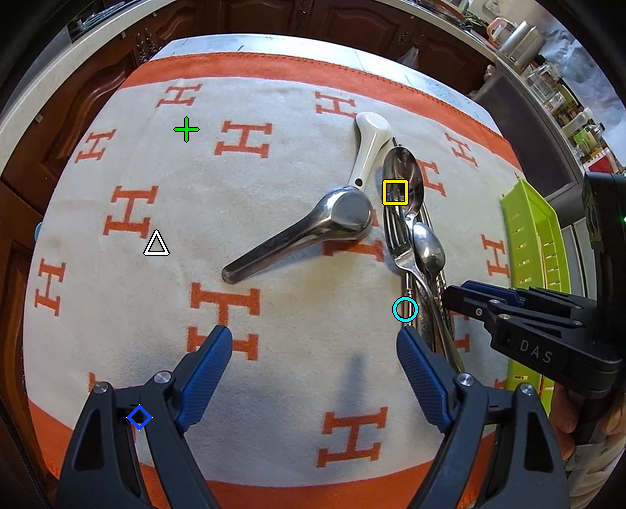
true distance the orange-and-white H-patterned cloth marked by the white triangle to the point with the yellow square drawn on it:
187 mm
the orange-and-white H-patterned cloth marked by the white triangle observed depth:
144 mm
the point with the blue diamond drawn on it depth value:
56 mm
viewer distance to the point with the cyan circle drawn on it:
165 mm
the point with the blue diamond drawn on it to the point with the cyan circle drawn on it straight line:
171 mm
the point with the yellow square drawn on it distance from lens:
181 mm
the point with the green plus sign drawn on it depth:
174 mm
